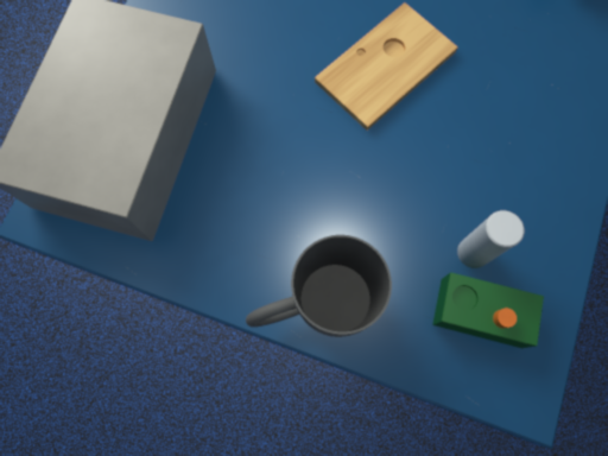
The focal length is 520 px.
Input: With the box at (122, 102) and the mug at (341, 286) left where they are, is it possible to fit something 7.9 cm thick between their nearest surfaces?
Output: Yes
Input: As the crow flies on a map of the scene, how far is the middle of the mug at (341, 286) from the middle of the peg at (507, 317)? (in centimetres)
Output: 13.9
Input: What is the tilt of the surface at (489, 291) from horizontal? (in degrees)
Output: 0
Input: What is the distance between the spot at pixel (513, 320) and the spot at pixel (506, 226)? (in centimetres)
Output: 7.9
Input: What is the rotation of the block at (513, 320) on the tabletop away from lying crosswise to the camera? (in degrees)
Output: 15
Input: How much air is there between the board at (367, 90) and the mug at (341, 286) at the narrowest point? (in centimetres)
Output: 13.7
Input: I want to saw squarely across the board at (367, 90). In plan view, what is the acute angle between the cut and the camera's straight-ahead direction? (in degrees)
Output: 43
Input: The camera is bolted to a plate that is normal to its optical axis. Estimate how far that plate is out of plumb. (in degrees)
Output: 74
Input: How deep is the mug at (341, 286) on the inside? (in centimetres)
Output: 7.8
